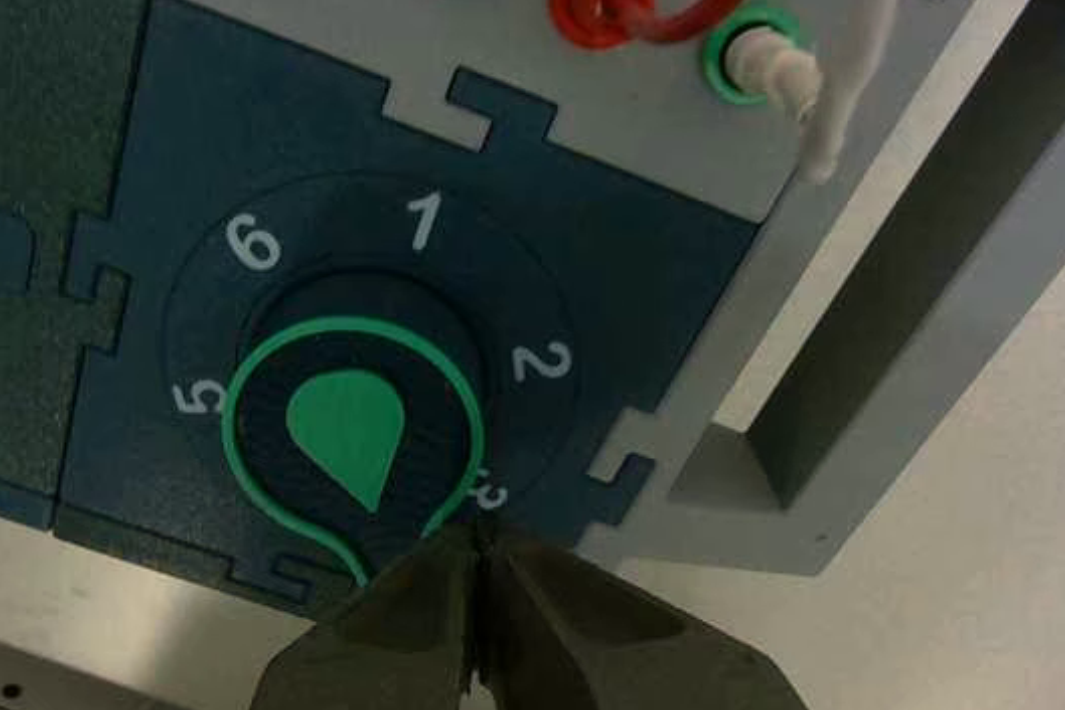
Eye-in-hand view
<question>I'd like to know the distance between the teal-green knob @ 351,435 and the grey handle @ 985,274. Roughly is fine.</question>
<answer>Around 10 centimetres.</answer>
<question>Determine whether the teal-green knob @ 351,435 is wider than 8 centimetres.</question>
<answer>No</answer>
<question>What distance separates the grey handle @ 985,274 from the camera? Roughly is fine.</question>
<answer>About 13 centimetres.</answer>
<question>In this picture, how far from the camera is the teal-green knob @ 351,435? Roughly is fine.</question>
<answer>It's roughly 13 centimetres from the lens.</answer>
